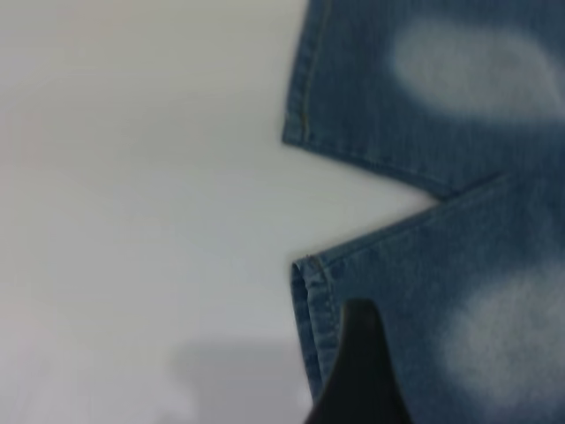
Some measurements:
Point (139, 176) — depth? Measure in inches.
It's roughly 17.0in from the lens.
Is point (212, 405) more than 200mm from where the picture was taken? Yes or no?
Yes
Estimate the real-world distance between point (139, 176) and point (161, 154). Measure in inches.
It comes to 1.0in.
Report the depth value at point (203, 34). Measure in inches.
Roughly 18.6in.
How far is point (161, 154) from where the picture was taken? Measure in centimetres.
Approximately 43.7cm.
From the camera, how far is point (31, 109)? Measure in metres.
Its depth is about 0.442m.
